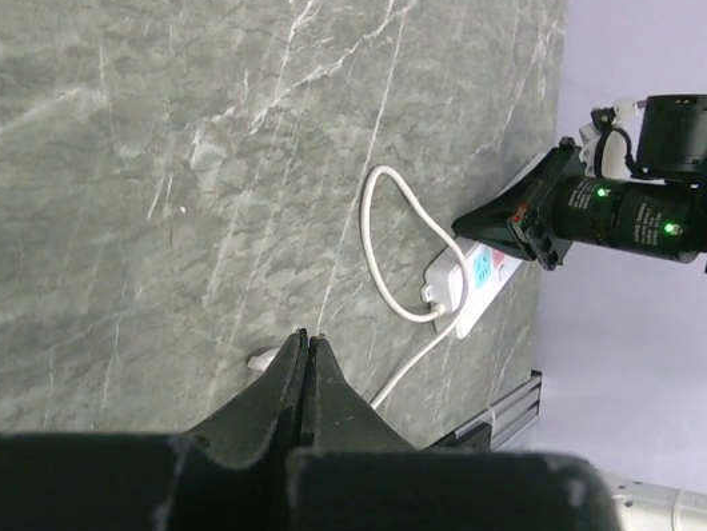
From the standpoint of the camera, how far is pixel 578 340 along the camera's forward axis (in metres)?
0.770

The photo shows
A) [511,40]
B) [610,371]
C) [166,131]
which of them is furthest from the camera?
[610,371]

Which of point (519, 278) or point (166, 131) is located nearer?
point (166, 131)

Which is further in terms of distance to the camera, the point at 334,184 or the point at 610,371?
the point at 610,371

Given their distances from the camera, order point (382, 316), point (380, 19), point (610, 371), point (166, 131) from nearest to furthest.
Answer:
point (166, 131) < point (380, 19) < point (382, 316) < point (610, 371)

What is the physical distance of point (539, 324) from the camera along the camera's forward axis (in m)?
0.802

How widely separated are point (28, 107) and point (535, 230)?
1.252 feet

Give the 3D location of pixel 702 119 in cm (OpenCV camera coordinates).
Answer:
(24.0, -10.1, 37.1)

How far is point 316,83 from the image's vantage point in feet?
1.192

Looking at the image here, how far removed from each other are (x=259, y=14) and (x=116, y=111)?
0.378ft

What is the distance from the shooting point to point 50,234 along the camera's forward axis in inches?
9.37

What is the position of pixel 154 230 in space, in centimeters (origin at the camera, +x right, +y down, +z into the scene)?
(-10.9, -1.9, 28.0)

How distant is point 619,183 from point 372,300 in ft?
0.722

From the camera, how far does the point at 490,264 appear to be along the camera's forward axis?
1.790 ft

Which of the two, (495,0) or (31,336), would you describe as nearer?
(31,336)

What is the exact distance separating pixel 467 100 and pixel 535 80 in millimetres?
178

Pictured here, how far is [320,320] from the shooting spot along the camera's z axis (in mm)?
395

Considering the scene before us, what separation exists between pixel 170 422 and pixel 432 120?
34.1 cm

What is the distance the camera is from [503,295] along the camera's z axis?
2.177ft

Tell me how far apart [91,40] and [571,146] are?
0.379 m

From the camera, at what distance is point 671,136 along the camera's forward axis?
0.382m

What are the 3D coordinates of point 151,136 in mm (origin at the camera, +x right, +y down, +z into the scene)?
(-107, -68, 273)

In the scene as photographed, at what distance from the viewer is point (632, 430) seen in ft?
2.421
